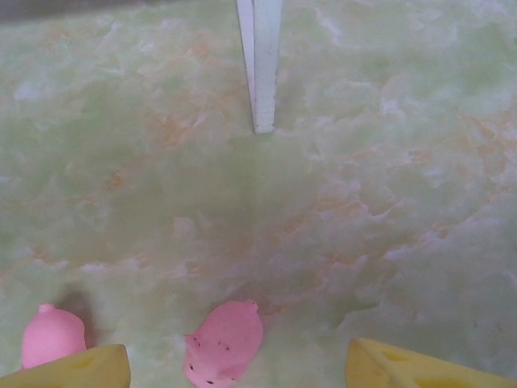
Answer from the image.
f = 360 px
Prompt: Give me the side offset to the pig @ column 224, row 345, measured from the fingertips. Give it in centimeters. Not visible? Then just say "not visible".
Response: left 0.5

